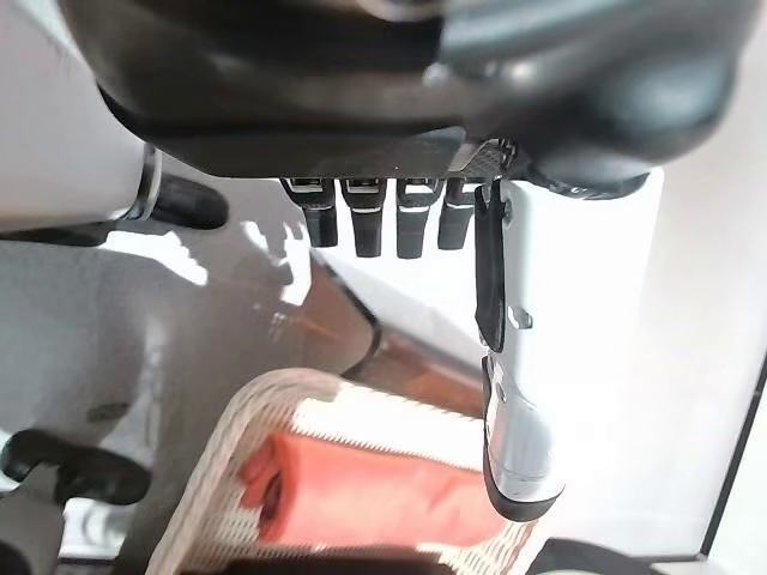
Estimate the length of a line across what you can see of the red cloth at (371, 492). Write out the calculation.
Physical size ≈ 6.7 cm
Edge pixels: (370, 544), (373, 452)
Size in the image = sqrt((373 - 370)^2 + (544 - 452)^2) = 92 px
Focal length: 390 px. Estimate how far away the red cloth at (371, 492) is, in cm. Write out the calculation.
Distance from the camera = focal length * physical size / size in the image = 390 * 6.7 / 92 = 28.4 cm
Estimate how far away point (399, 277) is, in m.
0.685
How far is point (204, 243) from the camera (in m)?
0.561
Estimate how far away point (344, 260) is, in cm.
63.6
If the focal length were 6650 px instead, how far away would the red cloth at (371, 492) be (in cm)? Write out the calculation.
Distance from the camera = focal length * physical size / size in the image = 6650 * 6.7 / 92 = 484.3 cm
